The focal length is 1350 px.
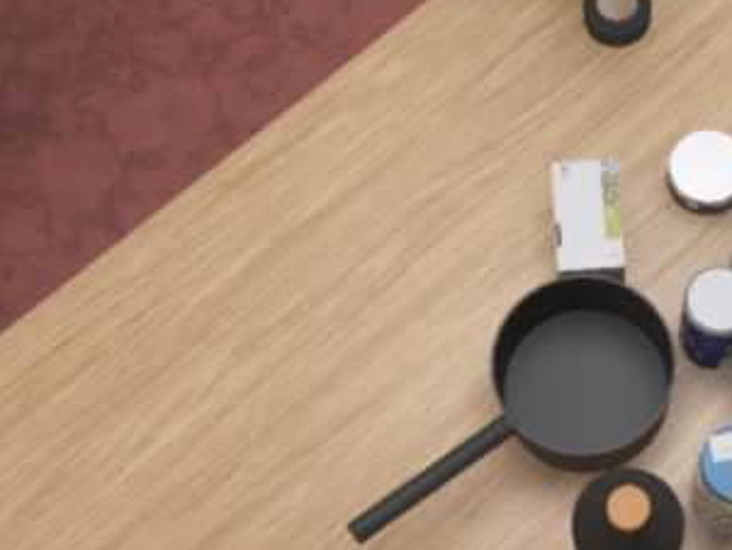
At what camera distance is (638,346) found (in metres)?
1.303

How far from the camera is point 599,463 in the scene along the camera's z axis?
123.1cm

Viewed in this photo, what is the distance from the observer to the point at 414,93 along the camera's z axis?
144.3 centimetres

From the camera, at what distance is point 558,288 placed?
1262 millimetres

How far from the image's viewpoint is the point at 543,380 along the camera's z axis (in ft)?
4.296

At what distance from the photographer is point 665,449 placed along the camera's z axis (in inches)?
49.97

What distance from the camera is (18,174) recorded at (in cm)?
238.6

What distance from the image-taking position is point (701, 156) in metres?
1.325
